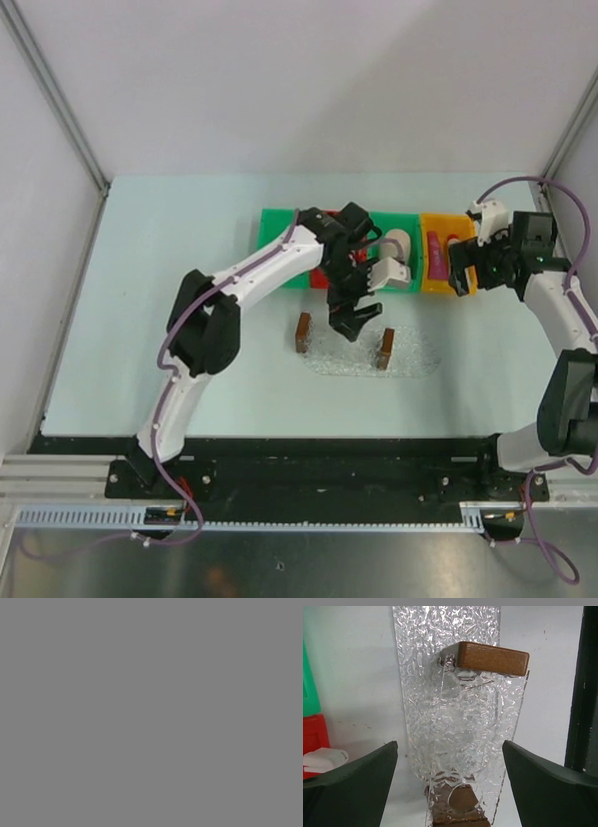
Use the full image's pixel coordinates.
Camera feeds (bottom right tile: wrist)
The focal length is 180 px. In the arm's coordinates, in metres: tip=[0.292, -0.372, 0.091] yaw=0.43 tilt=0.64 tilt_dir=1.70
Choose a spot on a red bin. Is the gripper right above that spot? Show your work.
Red bin: pixel (311, 732)
Going straight down, the gripper lands at: (437, 715)
Offset right in the image ≈ -0.119 m
Offset up in the image ≈ 0.003 m
Image right, in the arm's axes = (cos(yaw), sin(yaw)) = (cos(0.43), sin(0.43)) = (0.909, 0.417)
Image up, in the arm's axes = (-sin(yaw), cos(yaw)) = (-0.417, 0.909)
Move = offset right × image right + offset up × image up = -0.119 × (0.909, 0.417) + 0.003 × (-0.417, 0.909) = (-0.109, -0.047) m
Target = tip + move = (0.292, -0.372) + (-0.109, -0.047) = (0.183, -0.419) m
Length of the move = √((-0.109)² + (-0.047)²) = 0.119 m
Lined up (within 0.02 m)? 0.119 ≥ 0.02, so no
